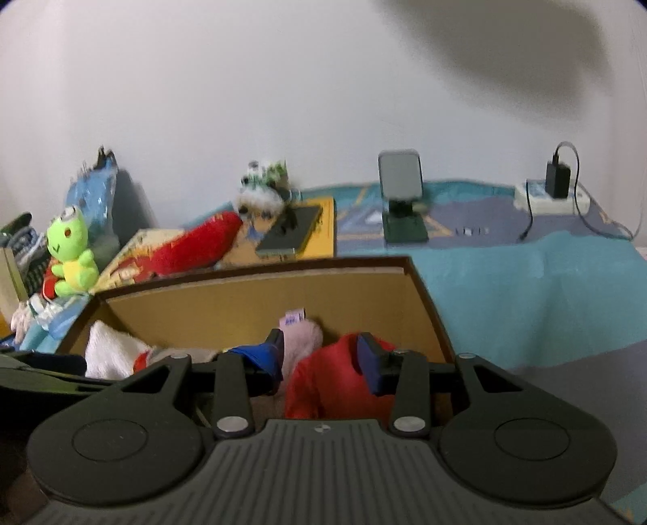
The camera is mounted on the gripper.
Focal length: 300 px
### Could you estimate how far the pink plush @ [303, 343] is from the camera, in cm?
21.9 centimeters.

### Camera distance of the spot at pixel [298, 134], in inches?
20.6 inches.

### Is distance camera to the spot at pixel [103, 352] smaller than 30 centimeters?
Yes.

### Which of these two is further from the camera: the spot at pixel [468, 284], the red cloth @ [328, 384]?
The spot at pixel [468, 284].

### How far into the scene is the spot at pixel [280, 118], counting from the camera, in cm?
50.6 centimeters.

